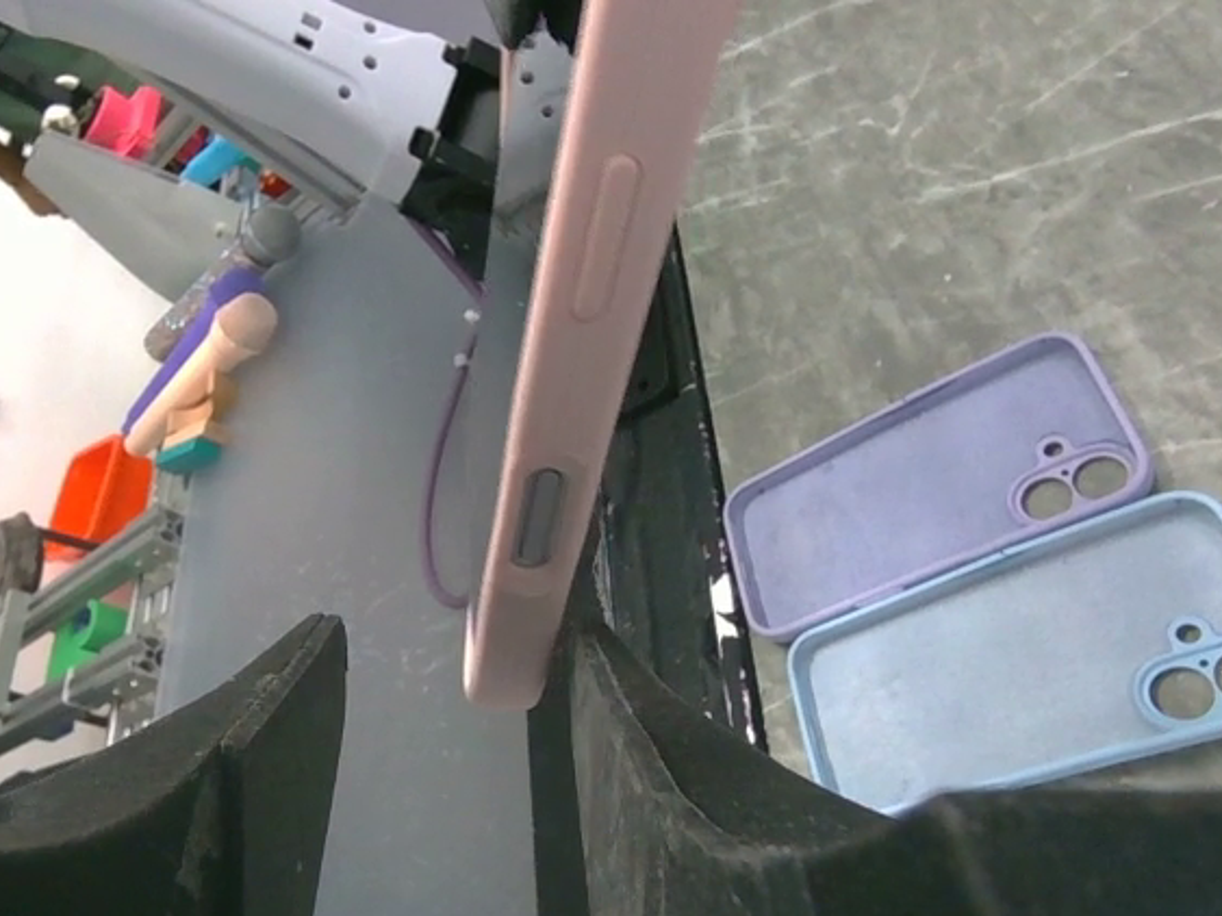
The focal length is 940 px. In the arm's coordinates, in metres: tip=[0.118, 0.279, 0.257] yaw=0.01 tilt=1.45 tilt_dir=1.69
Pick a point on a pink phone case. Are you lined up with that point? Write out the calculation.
Pink phone case: at (647, 44)
Spot straight below the gripper: (991, 860)
Gap right in the picture ≈ 0.075 m (as if seen from straight overhead; perspective puts the point's pixel left of the landing spot)
Gap up in the picture ≈ 0.015 m
Picture right, in the arm's axes = (cos(yaw), sin(yaw)) = (cos(0.01), sin(0.01)) = (1.000, 0.010)
Picture up, in the arm's axes = (-sin(yaw), cos(yaw)) = (-0.010, 1.000)
Move = gap right × picture right + gap up × picture up = 0.075 × (1.000, 0.010) + 0.015 × (-0.010, 1.000) = (0.075, 0.016) m
Target = tip + move = (0.118, 0.279) + (0.075, 0.016) = (0.193, 0.295) m
Length of the move = √(0.075² + 0.016²) = 0.077 m
Lined up (within 0.02 m)? 0.077 ≥ 0.02, so no
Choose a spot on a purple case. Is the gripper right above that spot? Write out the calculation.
Purple case: at (999, 456)
Spot straight below the gripper: (991, 860)
Gap right in the picture ≈ 0.040 m
Gap up in the picture ≈ 0.139 m
Picture right, in the arm's axes = (cos(yaw), sin(yaw)) = (cos(0.01), sin(0.01)) = (1.000, 0.010)
Picture up, in the arm's axes = (-sin(yaw), cos(yaw)) = (-0.010, 1.000)
Move = gap right × picture right + gap up × picture up = 0.040 × (1.000, 0.010) + 0.139 × (-0.010, 1.000) = (0.039, 0.139) m
Target = tip + move = (0.118, 0.279) + (0.039, 0.139) = (0.157, 0.418) m
Length of the move = √(0.039² + 0.139²) = 0.144 m
Lined up (within 0.02 m)? 0.144 ≥ 0.02, so no
